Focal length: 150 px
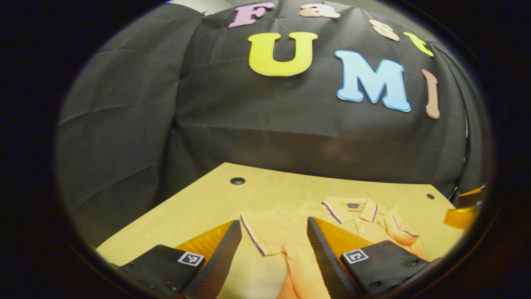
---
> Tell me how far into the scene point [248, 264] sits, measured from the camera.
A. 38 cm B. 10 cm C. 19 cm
C
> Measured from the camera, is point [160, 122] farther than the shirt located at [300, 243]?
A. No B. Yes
B
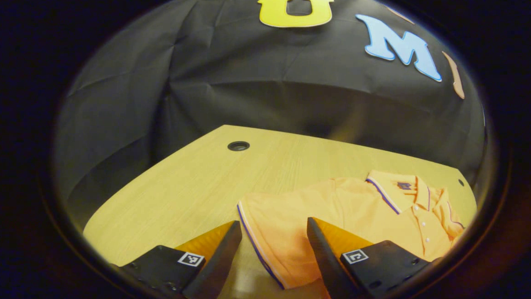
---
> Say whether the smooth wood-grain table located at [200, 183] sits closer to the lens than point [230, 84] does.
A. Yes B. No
A
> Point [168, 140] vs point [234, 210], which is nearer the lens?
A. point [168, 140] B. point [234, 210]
B
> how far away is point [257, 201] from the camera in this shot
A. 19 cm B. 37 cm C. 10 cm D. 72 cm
A
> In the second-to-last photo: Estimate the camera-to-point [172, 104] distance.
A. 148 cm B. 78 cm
B
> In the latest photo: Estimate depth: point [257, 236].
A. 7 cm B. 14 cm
B
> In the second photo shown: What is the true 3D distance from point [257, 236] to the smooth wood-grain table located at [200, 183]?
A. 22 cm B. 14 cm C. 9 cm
B
